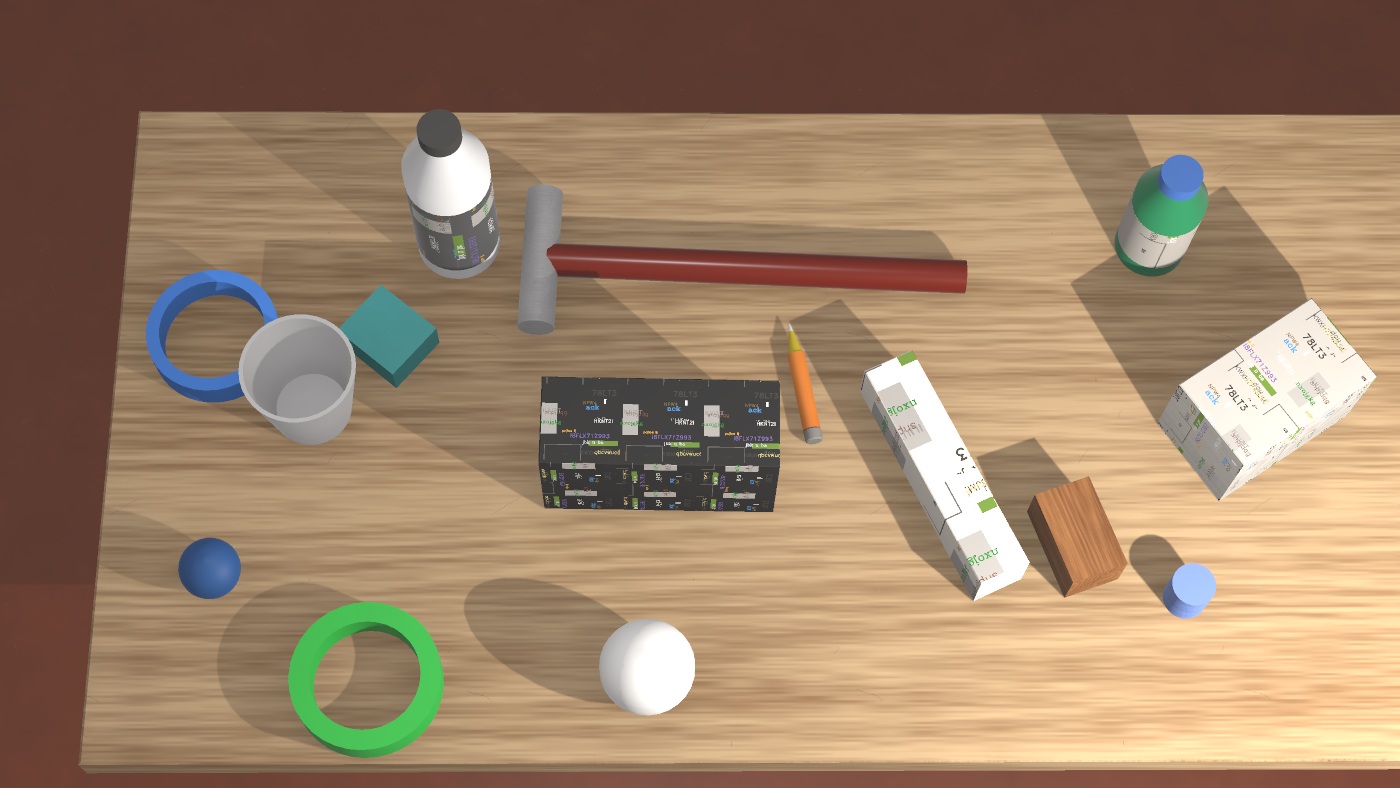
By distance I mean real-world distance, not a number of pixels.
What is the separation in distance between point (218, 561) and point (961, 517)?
0.52 meters

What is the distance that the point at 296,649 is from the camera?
158.8 cm

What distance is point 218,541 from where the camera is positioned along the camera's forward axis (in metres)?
1.60

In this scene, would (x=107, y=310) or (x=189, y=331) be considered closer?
(x=189, y=331)

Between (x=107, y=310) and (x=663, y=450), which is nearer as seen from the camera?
(x=663, y=450)

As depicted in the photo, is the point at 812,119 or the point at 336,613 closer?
the point at 336,613

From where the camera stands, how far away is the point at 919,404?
1645 mm

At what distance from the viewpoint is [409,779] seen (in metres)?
2.20

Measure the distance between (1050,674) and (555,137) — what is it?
549 mm

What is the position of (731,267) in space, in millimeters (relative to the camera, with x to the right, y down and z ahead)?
(23, -93, 1700)

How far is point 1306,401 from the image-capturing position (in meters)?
1.61

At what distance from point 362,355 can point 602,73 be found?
2.890 ft

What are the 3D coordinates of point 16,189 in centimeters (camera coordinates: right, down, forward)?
(-71.6, -21.4, 242.6)

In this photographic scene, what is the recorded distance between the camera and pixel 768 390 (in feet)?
5.21

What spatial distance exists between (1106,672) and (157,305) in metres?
0.73

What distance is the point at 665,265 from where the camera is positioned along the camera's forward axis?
170.0 cm

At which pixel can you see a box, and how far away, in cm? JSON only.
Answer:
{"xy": [659, 444], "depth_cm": 157.1}

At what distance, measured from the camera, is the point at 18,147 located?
244.4 centimetres
